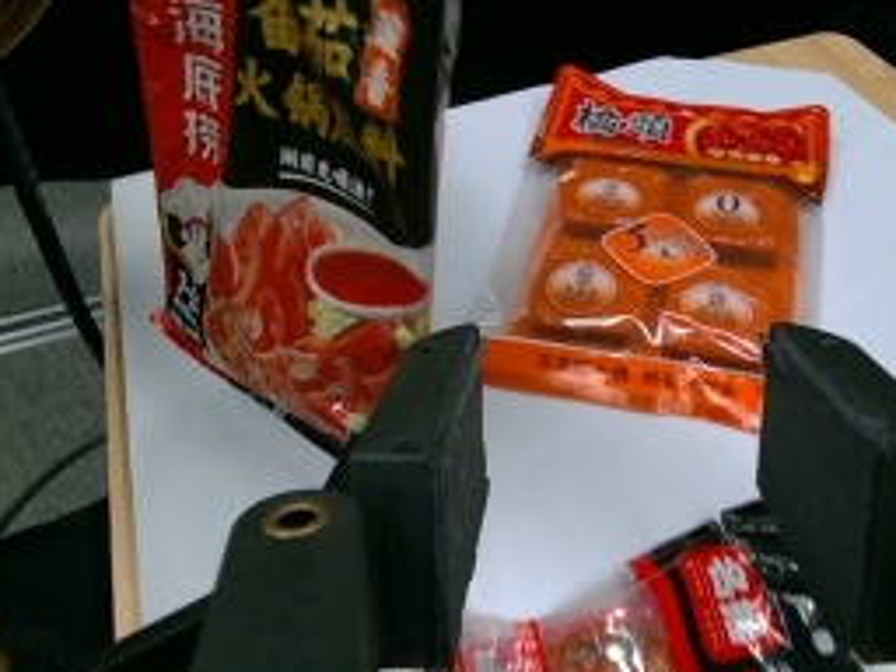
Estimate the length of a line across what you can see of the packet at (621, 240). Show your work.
True span ≈ 17.0 cm
Edges: (511, 222), (804, 271)
Span in pixels = √((804 − 511)² + (271 − 222)²) = 297 px
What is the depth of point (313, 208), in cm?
25.7
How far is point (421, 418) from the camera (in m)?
0.077
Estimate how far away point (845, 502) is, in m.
0.076
